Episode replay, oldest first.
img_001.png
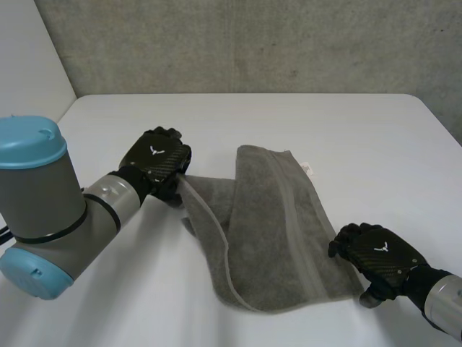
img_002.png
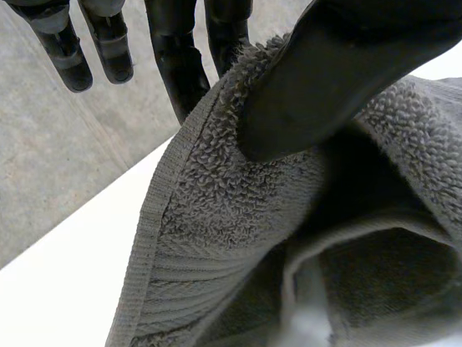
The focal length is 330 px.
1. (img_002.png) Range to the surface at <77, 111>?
61 centimetres
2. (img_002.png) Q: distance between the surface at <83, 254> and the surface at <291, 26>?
80 centimetres
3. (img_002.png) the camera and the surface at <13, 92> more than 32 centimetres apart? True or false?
True
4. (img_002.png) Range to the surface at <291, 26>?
92 centimetres
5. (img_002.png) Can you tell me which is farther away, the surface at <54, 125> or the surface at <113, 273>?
The surface at <54, 125>
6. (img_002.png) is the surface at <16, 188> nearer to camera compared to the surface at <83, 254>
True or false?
False
